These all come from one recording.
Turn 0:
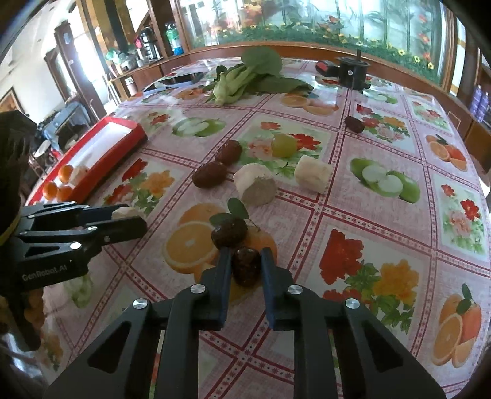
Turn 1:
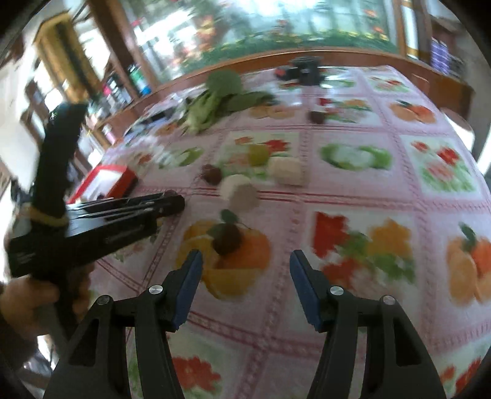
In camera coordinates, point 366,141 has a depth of 0.18 m.
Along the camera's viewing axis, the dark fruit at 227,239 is 0.15 m out.
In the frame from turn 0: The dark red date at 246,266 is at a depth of 0.11 m.
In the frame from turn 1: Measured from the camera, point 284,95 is 0.31 m away.
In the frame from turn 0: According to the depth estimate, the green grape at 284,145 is 0.17 m from the camera.
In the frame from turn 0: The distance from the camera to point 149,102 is 0.35 m.
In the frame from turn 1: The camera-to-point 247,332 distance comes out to 0.11 m.
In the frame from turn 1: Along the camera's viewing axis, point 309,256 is 0.13 m out.
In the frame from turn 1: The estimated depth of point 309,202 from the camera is 0.16 m.
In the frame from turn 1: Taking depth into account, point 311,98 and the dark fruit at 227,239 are 0.28 m apart.
